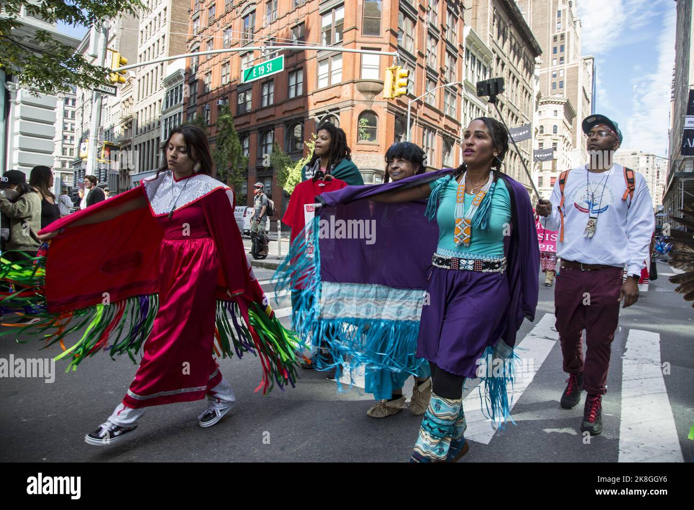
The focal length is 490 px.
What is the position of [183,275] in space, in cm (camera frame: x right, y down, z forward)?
(-103, 13, 308)

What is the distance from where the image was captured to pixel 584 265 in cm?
357

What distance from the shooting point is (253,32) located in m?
37.1

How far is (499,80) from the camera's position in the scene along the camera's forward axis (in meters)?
4.48

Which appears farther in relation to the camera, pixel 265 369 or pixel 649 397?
pixel 649 397

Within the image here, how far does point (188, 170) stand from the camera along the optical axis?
3324 millimetres

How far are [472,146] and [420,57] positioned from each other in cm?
3354

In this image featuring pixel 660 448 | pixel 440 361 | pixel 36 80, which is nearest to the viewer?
pixel 440 361

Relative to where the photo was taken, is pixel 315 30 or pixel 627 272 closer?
pixel 627 272

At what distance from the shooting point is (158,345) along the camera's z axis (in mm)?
2986

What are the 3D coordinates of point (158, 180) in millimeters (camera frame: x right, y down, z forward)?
(-1299, -514, 3357)

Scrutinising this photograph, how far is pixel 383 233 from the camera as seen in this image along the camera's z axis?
10.6 ft

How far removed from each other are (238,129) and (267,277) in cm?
2989

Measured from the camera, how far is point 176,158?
3.23 m

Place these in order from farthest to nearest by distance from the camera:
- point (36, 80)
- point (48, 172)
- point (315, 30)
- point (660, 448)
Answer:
1. point (315, 30)
2. point (36, 80)
3. point (48, 172)
4. point (660, 448)

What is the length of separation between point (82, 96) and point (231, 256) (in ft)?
262

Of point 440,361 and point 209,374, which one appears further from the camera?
point 209,374

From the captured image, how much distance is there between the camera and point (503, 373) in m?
2.73

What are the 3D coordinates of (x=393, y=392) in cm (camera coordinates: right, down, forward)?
(34, 103, 363)

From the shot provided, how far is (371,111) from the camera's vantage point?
29.1 m

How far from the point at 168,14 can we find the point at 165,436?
56.4 metres

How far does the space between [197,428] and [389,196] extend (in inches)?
78.4
